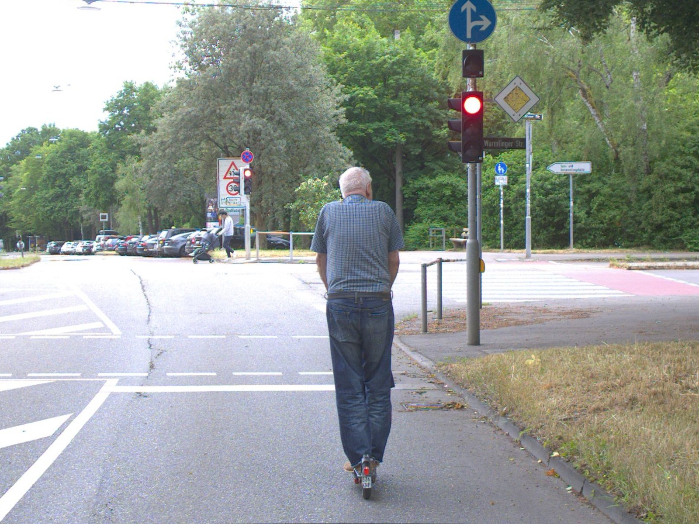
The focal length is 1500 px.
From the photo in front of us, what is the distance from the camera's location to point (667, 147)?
48.5 m

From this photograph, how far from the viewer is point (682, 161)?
159ft

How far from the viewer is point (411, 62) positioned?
66567 mm

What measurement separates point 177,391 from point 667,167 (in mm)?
37038

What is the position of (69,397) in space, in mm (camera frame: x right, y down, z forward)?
(-2541, 1220, 13566)

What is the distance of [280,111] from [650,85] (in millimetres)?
16208

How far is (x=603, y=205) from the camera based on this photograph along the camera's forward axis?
1977 inches

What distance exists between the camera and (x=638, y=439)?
30.0 feet

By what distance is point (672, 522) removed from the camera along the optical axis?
708cm

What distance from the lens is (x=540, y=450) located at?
1033cm

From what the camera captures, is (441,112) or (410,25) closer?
(441,112)

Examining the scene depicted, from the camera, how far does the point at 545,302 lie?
27916 mm

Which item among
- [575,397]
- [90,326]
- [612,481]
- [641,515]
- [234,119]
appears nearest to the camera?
[641,515]

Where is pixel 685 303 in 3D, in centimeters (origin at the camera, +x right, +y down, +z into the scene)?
(590, 73, 2637)

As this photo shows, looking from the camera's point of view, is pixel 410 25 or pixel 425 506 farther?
pixel 410 25

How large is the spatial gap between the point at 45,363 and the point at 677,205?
34741mm

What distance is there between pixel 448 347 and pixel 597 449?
931 cm

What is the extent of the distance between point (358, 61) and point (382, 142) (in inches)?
184

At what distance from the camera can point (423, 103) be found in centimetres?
7009

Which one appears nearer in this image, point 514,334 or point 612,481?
point 612,481

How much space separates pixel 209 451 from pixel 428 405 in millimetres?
3306

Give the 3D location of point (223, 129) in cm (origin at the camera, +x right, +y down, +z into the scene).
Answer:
(-498, -524, 5933)

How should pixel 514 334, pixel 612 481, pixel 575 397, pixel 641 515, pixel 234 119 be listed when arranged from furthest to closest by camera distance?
pixel 234 119
pixel 514 334
pixel 575 397
pixel 612 481
pixel 641 515
